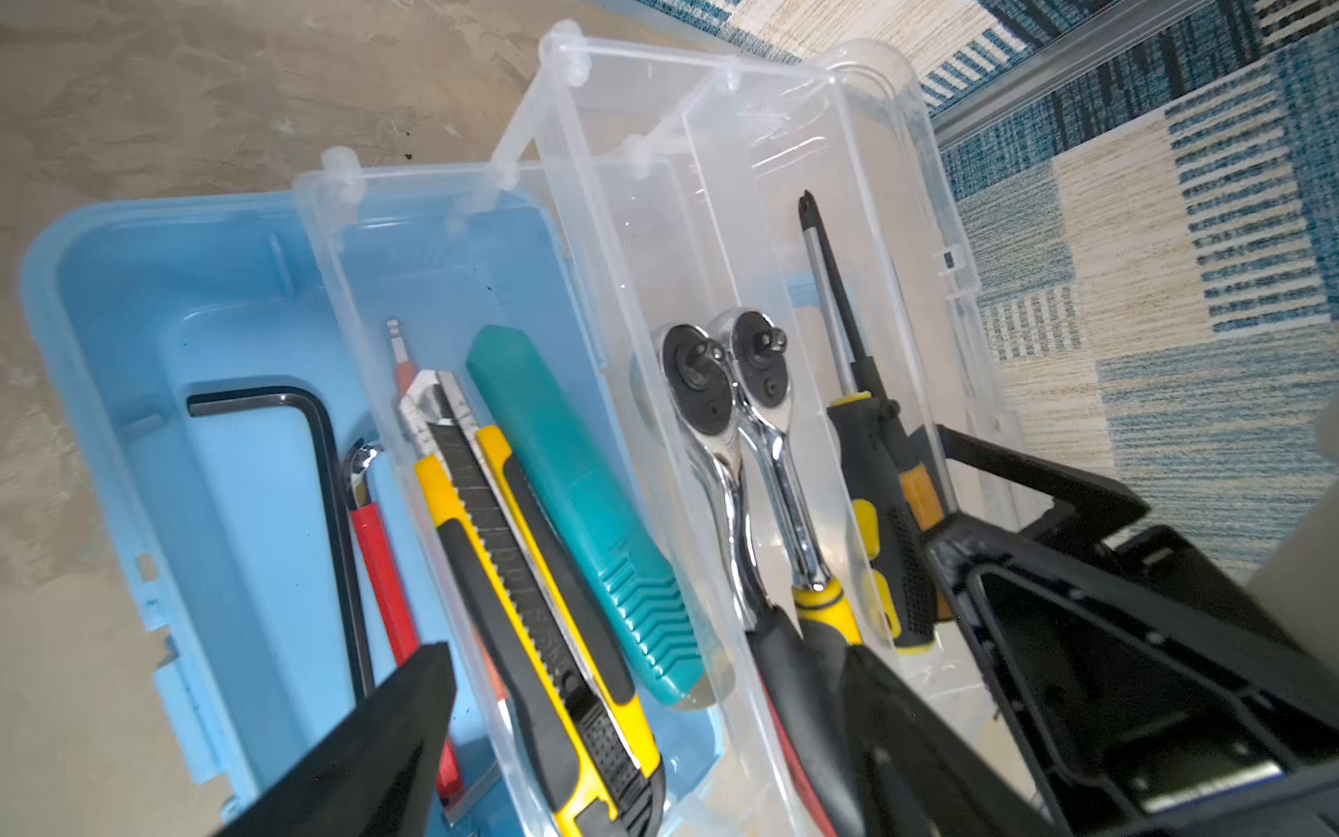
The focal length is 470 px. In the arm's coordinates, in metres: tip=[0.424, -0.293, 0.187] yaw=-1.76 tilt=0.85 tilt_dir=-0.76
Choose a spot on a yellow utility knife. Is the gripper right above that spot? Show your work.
Yellow utility knife: pixel (521, 580)
Spot straight below the gripper: (535, 622)
Offset right in the image ≈ -0.004 m
Offset up in the image ≈ 0.012 m
Image right, in the arm's axes = (cos(yaw), sin(yaw)) = (cos(-1.76), sin(-1.76)) = (-0.188, -0.982)
Image up, in the arm's axes = (-sin(yaw), cos(yaw)) = (0.982, -0.188)
Move = offset right × image right + offset up × image up = -0.004 × (-0.188, -0.982) + 0.012 × (0.982, -0.188) = (0.013, 0.002) m
Goal = tip + move = (0.424, -0.293) + (0.013, 0.002) = (0.437, -0.291) m
Distance to move = √(0.013² + 0.002²) = 0.013 m
Lined up (within 0.02 m)? 0.013 < 0.02, so yes
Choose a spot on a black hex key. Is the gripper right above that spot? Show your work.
Black hex key: pixel (319, 448)
Spot straight below the gripper: (535, 622)
Offset right in the image ≈ -0.064 m
Offset up in the image ≈ 0.059 m
Image right, in the arm's axes = (cos(yaw), sin(yaw)) = (cos(-1.76), sin(-1.76)) = (-0.188, -0.982)
Image up, in the arm's axes = (-sin(yaw), cos(yaw)) = (0.982, -0.188)
Move = offset right × image right + offset up × image up = -0.064 × (-0.188, -0.982) + 0.059 × (0.982, -0.188) = (0.070, 0.052) m
Goal = tip + move = (0.424, -0.293) + (0.070, 0.052) = (0.494, -0.241) m
Distance to move = √(0.070² + 0.052²) = 0.087 m
Lined up (within 0.02 m)? 0.087 ≥ 0.02, so no
